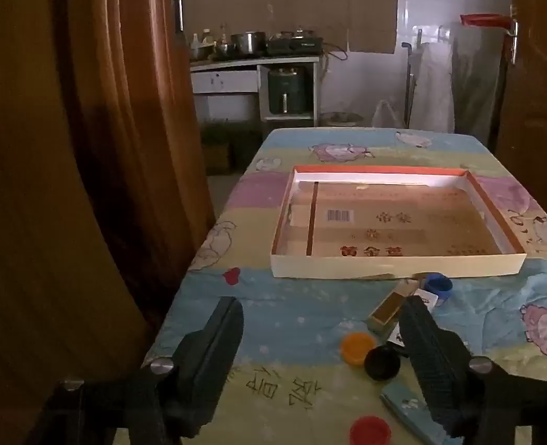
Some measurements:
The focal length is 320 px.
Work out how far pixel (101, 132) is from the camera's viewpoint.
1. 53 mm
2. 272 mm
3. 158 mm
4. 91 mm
2.
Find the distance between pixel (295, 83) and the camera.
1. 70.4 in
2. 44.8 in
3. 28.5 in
1.
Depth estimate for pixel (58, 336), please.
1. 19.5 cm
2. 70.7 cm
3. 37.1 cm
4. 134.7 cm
1.
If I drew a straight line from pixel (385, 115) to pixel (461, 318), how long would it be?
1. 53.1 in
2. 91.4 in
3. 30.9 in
1.
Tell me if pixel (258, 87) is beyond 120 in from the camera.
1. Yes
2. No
2.
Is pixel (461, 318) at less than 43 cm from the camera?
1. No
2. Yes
2.
